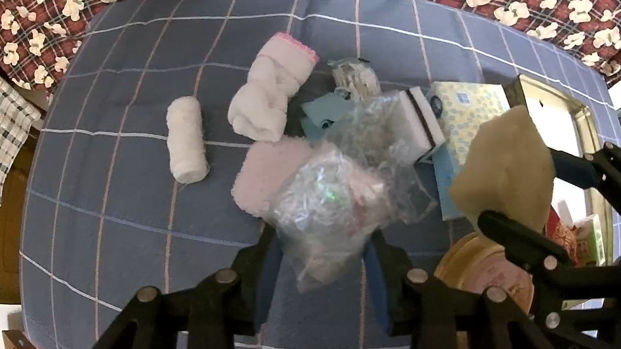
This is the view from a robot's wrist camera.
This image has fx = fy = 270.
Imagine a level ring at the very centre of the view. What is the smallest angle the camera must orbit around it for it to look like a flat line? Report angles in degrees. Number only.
74
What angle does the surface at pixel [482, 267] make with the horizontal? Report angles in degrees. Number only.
0
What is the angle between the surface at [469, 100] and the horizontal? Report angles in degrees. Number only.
4
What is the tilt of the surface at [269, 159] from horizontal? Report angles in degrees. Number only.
2
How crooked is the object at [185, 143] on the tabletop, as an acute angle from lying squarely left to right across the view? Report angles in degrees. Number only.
75
